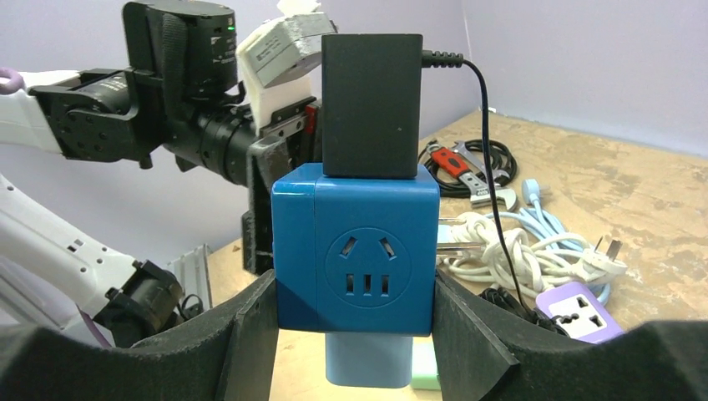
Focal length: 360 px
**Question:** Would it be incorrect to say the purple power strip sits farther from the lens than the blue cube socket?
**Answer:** no

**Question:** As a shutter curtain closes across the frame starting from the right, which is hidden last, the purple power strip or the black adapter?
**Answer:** the black adapter

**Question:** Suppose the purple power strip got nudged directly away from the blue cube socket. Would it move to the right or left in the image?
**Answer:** right

